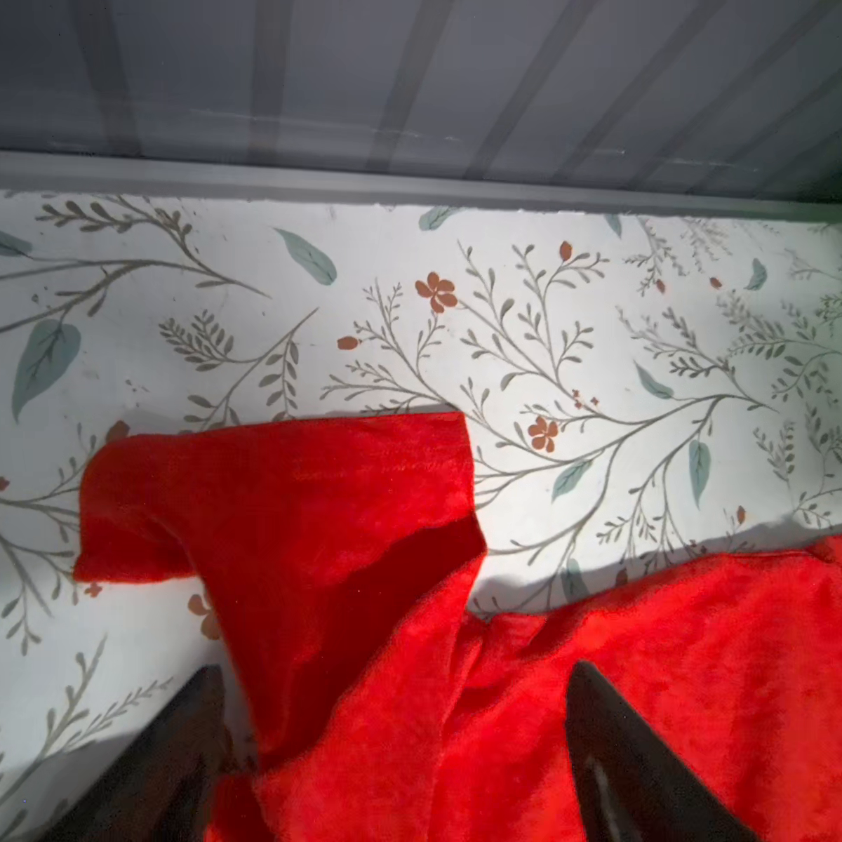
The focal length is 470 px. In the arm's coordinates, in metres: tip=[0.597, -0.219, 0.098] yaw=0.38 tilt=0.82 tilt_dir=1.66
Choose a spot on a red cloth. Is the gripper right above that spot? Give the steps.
Red cloth: pixel (829, 673)
Going straight down, the gripper lands at: (326, 651)
Offset right in the picture ≈ 0.248 m
Offset up in the picture ≈ -0.021 m
Picture right, in the arm's axes = (cos(yaw), sin(yaw)) = (cos(0.38), sin(0.38)) = (0.929, 0.371)
Picture up, in the arm's axes = (-sin(yaw), cos(yaw)) = (-0.371, 0.929)
Move = offset right × picture right + offset up × picture up = 0.248 × (0.929, 0.371) + (-0.021) × (-0.371, 0.929) = (0.238, 0.072) m
Goal = tip + move = (0.597, -0.219) + (0.238, 0.072) = (0.835, -0.147) m
Length of the move = √(0.238² + 0.072²) = 0.249 m
Lined up (within 0.02 m)? 0.249 ≥ 0.02, so no
